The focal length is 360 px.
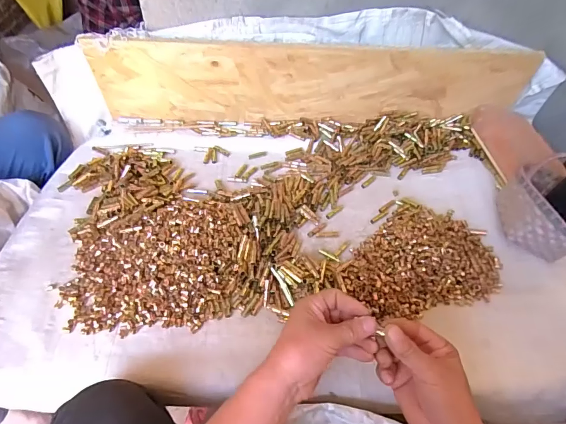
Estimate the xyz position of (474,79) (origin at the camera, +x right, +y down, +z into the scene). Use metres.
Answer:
(0.396, -0.274, 0.735)

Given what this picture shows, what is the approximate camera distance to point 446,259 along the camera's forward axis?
56.1 centimetres

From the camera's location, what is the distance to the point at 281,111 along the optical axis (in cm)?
80.8

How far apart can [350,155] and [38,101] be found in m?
0.890

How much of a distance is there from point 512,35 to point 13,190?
1.075m

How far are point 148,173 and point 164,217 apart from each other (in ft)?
0.473

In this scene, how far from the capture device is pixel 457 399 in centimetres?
36.6

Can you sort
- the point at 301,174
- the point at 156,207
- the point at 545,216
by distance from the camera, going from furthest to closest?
1. the point at 301,174
2. the point at 156,207
3. the point at 545,216

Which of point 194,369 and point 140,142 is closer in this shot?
point 194,369

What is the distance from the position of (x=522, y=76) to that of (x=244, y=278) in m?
0.691

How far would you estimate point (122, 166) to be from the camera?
715mm

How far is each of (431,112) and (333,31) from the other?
11.24 inches

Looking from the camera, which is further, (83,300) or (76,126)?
(76,126)

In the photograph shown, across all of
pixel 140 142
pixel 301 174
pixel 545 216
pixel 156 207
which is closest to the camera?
pixel 545 216

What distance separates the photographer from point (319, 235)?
633 millimetres

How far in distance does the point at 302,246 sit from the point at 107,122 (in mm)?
559

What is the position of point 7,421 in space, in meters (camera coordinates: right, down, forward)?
(-0.566, 0.431, 0.731)

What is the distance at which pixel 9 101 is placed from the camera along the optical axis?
925 millimetres

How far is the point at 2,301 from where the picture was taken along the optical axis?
544 mm

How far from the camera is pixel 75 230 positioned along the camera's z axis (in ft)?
2.067

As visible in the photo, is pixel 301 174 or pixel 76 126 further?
pixel 76 126

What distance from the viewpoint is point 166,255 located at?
0.562 m

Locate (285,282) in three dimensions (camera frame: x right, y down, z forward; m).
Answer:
(0.003, 0.109, 0.551)
